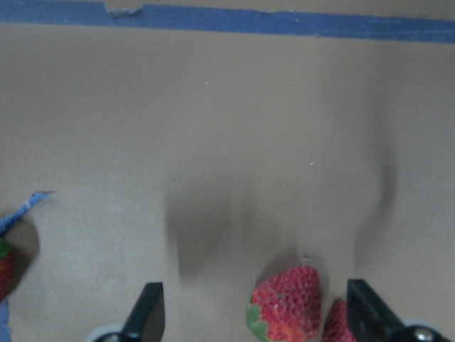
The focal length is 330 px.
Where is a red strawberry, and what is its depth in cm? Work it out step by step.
Position in the image: (283, 313)
Edges: (249, 303), (320, 303)
Span in the image = 320 - 249 = 71 px
Real span: about 3.2 cm
Depth = focal length * real span / span in the image = 330 * 3.2 / 71 = 14.9 cm
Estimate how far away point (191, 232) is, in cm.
15.9
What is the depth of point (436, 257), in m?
0.166
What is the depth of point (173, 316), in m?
0.166
